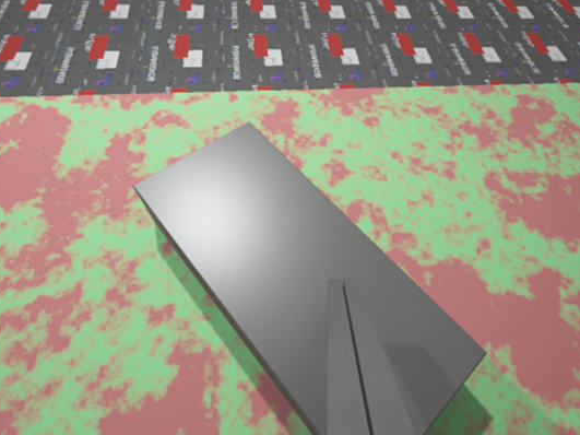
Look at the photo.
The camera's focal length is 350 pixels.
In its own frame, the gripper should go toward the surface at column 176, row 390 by 73 millimetres left and 64 millimetres down.
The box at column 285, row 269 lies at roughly 155 millimetres from the camera.
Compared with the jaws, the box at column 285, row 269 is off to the left.
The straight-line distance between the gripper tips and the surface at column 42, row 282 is 160 millimetres.
